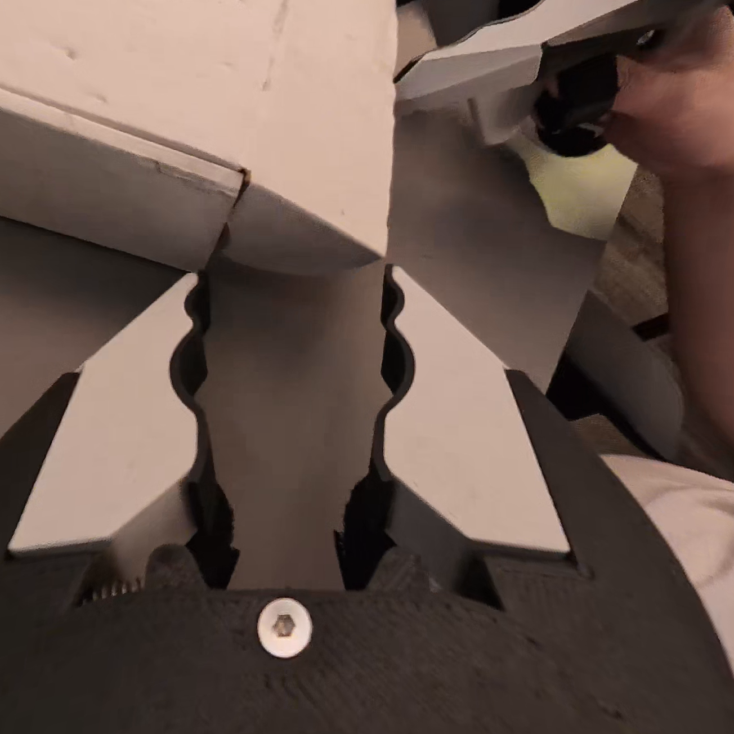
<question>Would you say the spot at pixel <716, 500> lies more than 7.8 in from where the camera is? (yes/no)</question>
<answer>yes</answer>
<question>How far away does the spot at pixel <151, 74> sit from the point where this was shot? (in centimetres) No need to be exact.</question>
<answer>roughly 11 cm</answer>
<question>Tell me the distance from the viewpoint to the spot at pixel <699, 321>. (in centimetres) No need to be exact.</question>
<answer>roughly 33 cm</answer>
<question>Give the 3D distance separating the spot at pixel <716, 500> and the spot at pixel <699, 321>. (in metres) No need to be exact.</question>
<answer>roughly 0.11 m</answer>
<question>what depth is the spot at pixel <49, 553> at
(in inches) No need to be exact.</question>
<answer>roughly 2 in</answer>
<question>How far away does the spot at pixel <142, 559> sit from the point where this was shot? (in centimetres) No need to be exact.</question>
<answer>roughly 7 cm</answer>
